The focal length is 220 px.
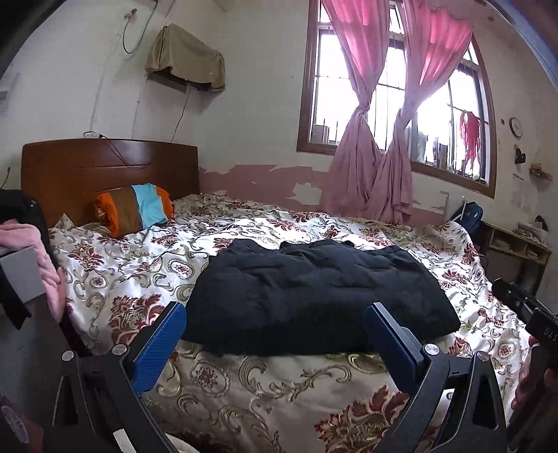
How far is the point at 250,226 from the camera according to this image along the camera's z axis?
916mm

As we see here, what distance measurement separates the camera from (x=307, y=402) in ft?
0.855

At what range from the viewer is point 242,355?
333mm

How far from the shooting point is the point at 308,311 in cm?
32.0

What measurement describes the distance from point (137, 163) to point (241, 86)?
110.3cm

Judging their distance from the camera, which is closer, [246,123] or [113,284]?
[113,284]

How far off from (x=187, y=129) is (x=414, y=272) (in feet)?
6.096

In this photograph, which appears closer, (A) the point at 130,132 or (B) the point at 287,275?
(B) the point at 287,275

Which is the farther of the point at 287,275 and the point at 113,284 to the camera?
the point at 113,284

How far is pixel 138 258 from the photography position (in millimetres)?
672

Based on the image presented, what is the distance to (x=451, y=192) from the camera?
1232 mm

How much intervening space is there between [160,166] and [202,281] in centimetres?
130.4

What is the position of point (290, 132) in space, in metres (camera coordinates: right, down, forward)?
(0.119, -0.857, 1.514)

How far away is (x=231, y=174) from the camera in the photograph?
1.745m

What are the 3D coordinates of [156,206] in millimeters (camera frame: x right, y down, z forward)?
(-689, -210, 1100)

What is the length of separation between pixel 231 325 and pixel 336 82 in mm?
1827

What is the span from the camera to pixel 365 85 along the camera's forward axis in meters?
1.197

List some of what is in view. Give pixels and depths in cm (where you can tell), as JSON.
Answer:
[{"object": "large black padded garment", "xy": [314, 293], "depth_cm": 34.5}, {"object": "wooden headboard", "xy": [105, 167], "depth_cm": 86.8}, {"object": "shelf", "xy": [516, 244]}, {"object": "flowered bed cover", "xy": [140, 265]}]
